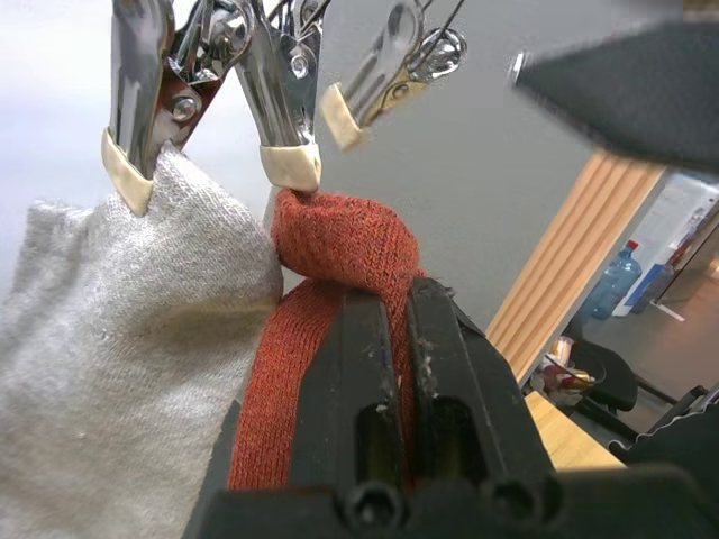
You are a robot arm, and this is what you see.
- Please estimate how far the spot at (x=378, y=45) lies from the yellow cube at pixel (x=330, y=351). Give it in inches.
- I don't see the yellow cube anywhere in the frame.
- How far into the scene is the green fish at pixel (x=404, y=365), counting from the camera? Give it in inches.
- I can't answer that: there isn't a green fish in the photo.
- Camera distance of the spot at (x=680, y=165)? Give it in inches.
- Around 3.1 in.
- Please give distance of the spot at (x=153, y=339) from the spot at (x=663, y=147). Give it in inches.
- I get 4.5 in.
- i need the depth for the hanging grey sock at pixel (x=123, y=337)
Give it in inches.
- I'd estimate 4.1 in.
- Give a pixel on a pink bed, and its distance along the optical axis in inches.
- This photo doesn't show any pink bed.
